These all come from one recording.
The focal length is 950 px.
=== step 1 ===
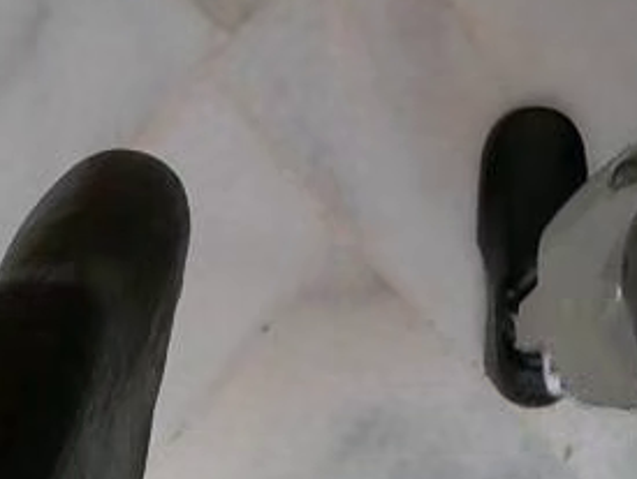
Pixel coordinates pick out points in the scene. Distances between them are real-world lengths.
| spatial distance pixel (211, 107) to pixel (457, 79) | 16 cm |
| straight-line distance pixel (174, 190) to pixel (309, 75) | 51 cm |
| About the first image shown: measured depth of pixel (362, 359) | 63 cm |
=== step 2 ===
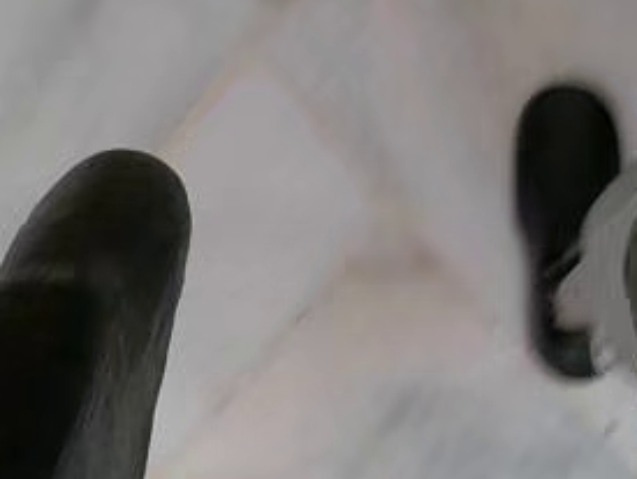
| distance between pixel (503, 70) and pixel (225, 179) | 20 cm |
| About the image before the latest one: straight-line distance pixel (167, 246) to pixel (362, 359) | 54 cm |
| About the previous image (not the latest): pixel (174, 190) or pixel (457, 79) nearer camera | pixel (174, 190) |
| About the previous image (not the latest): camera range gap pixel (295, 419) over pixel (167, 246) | 54 cm |
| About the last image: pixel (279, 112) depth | 62 cm |
